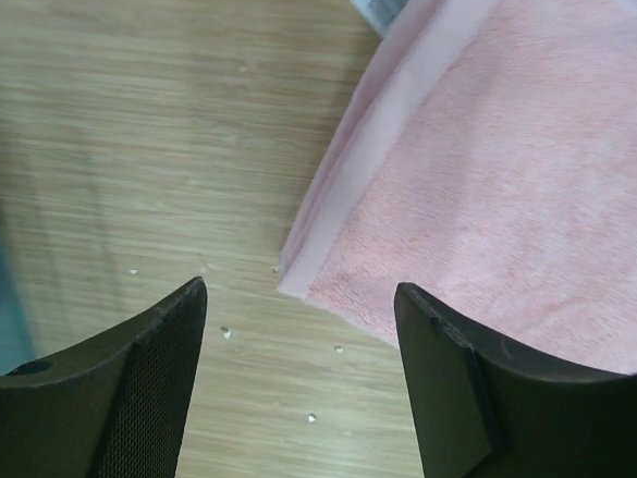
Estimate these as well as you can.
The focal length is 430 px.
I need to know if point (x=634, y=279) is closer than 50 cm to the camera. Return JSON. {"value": true}
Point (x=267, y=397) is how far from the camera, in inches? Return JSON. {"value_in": 10.2}
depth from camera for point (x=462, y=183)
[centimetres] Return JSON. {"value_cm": 20.2}
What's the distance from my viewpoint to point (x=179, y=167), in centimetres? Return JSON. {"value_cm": 21.5}
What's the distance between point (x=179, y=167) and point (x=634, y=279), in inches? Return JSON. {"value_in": 9.2}
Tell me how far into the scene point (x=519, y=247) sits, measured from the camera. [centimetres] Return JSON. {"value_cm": 20.9}
